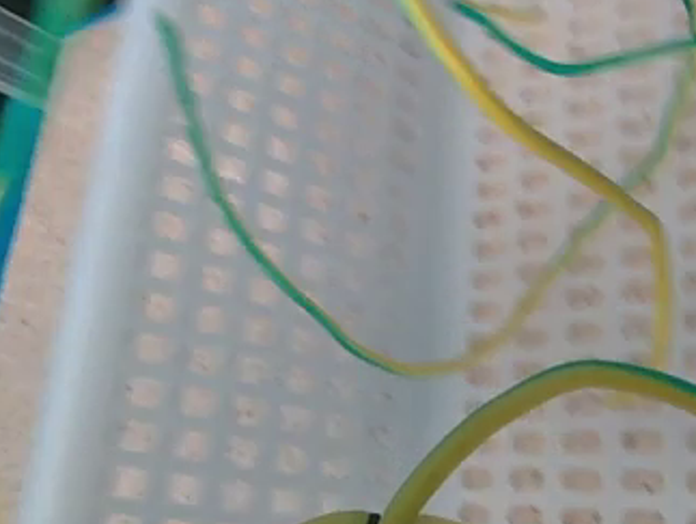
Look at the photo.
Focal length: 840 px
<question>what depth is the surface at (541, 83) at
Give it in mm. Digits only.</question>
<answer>253</answer>
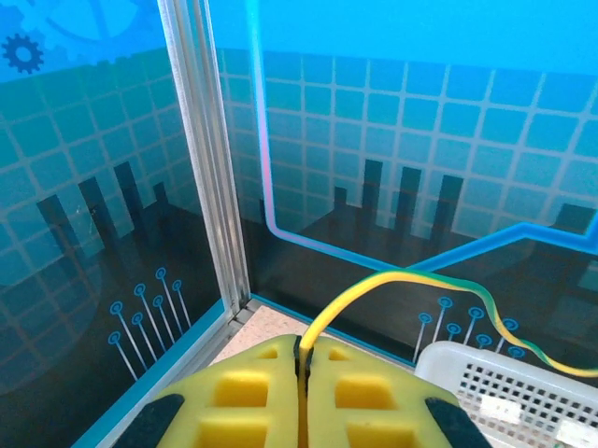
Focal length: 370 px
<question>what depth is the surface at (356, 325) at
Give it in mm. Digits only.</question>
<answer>565</answer>
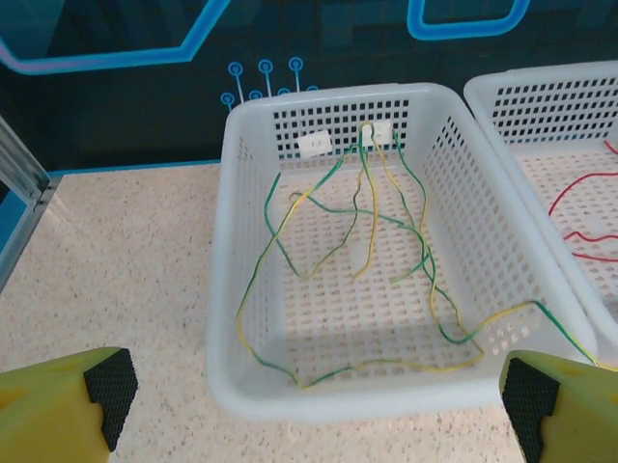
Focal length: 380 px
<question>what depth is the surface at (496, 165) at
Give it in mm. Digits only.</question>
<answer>350</answer>
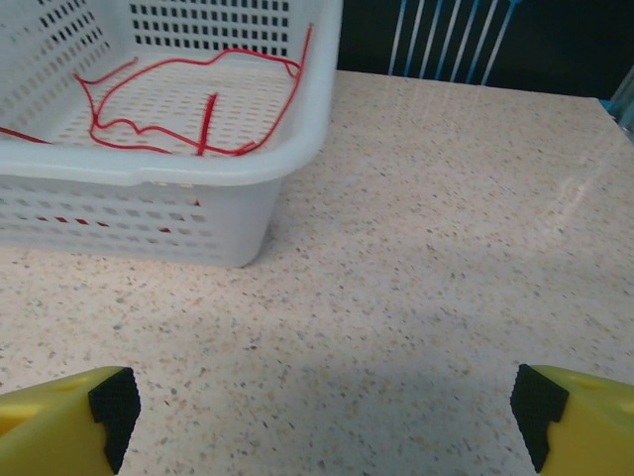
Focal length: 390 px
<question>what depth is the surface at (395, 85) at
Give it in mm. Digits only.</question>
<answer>419</answer>
